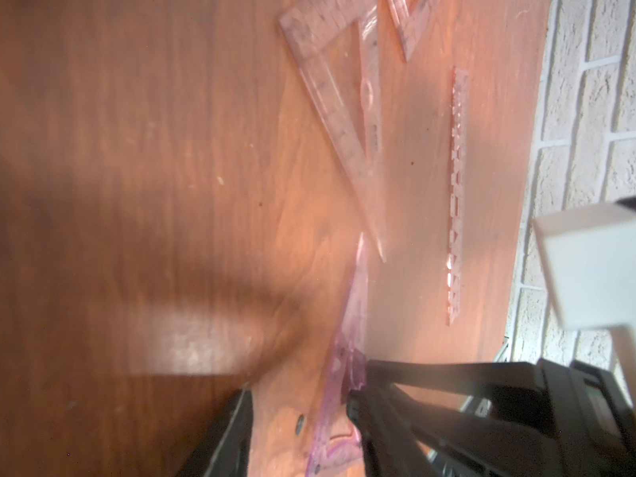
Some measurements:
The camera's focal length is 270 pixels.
At which pixel can you see a set square, and how far away, in centimetres? Not visible? Then just say 'NOT_FOUND'.

(x=349, y=330), 13.9 centimeters

Is it the case that the surface at (x=237, y=170) is closer to the camera than the surface at (x=528, y=293)? Write 1 for yes and 0 for no.

1

Tell me the distance from the camera to the surface at (x=97, y=286). (Unit: centimetres)

6.2 centimeters

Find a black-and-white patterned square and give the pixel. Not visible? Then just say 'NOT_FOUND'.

NOT_FOUND

Is the slim stencil ruler at (x=458, y=194) nearer to the camera than the surface at (x=284, y=148), or the other way round? Not visible? Then just say 'NOT_FOUND'.

The surface at (x=284, y=148)

